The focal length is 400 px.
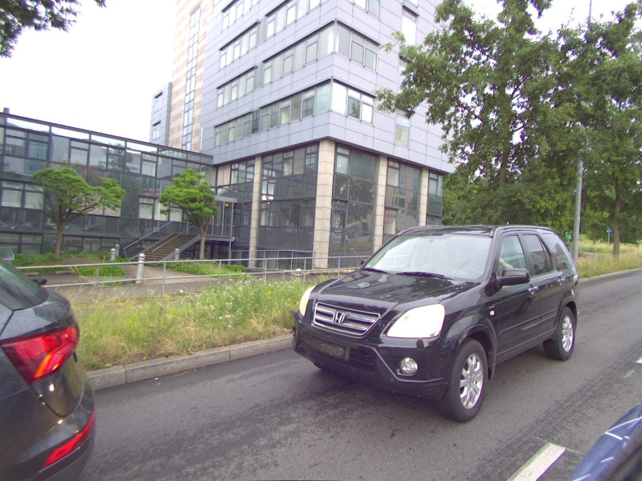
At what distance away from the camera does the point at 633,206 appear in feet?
78.5

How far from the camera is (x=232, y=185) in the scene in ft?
107

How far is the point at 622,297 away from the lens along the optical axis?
10.9 metres

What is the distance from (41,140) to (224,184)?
44.2ft

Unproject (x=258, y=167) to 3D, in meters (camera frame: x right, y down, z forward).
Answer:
(-4.72, -5.29, 29.73)

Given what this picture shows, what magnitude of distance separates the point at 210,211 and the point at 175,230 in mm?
9272

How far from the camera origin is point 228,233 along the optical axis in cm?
3609

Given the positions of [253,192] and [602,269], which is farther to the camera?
[253,192]

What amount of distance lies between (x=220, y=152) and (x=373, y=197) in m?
14.7

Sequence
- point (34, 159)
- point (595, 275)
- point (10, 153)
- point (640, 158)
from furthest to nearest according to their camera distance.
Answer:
point (10, 153) → point (34, 159) → point (640, 158) → point (595, 275)

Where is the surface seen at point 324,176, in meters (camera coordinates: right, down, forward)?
(0.14, -3.70, 24.04)

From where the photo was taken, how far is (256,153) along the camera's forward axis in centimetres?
2971

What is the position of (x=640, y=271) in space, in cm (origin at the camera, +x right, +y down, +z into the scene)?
(1488, 137, 1954)

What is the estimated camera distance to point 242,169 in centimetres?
3389

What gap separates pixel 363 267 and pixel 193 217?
23.0 metres

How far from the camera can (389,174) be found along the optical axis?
97.4 feet

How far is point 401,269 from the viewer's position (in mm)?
4709

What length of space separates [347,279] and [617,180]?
29387 mm

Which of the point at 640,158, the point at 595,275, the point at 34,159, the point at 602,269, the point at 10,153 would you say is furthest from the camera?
the point at 10,153

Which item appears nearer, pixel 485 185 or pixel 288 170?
pixel 485 185

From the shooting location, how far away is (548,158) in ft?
43.1

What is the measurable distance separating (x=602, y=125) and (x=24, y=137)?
103 ft

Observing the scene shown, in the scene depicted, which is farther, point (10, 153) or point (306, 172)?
point (10, 153)
